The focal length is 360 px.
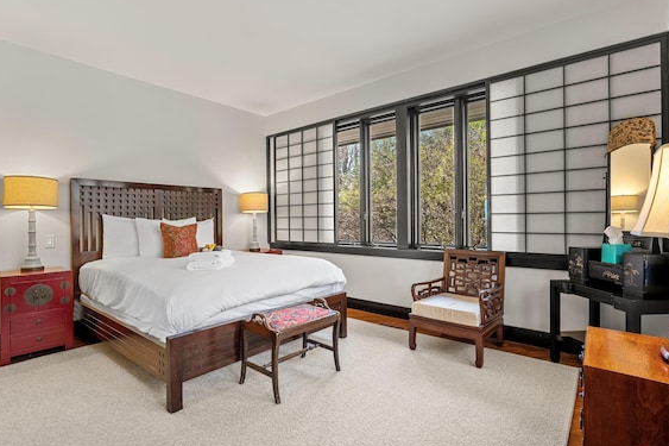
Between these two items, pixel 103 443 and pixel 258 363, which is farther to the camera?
pixel 258 363

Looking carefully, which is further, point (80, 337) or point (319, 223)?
point (319, 223)

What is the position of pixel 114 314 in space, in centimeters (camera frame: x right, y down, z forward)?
(-171, 71, 284)

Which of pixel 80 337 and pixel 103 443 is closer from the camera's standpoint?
pixel 103 443

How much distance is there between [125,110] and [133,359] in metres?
2.82

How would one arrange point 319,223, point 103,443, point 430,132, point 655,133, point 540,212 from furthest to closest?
point 319,223, point 430,132, point 540,212, point 655,133, point 103,443

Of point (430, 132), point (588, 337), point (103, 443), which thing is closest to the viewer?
point (588, 337)

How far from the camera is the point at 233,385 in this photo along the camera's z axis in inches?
96.5

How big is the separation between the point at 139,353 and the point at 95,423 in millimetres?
527

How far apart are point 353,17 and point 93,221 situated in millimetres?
3285

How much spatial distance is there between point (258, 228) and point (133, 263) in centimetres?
231

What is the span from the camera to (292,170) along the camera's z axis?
17.4 ft

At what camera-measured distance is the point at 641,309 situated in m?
2.02

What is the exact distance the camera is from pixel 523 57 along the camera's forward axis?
309cm

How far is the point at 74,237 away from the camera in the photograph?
365 cm

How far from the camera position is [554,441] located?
1.74 meters

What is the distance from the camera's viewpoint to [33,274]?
10.0 feet

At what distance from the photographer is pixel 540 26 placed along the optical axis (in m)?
2.97

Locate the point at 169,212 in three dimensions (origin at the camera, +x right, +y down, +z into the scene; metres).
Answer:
(-2.00, -0.13, 4.39)

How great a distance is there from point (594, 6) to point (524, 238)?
74.3 inches

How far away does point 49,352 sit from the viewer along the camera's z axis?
10.3 feet

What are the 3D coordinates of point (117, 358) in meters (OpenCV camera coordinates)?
(-1.77, 1.11, 2.99)

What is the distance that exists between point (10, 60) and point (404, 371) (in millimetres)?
4345
